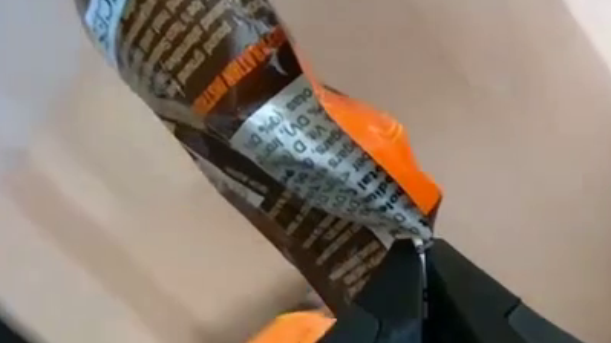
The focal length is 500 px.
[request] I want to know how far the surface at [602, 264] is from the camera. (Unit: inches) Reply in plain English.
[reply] The surface at [602, 264] sits about 8.3 inches away.
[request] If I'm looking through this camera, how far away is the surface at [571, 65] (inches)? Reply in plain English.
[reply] I'd estimate 7.2 inches.
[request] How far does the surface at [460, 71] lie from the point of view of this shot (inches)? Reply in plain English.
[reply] About 7.6 inches.
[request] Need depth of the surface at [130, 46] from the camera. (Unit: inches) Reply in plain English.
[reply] The camera is 3.7 inches from the surface at [130, 46].
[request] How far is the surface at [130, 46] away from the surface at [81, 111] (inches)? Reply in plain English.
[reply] My estimate is 6.2 inches.
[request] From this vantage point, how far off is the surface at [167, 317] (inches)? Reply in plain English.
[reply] 10.6 inches or so.
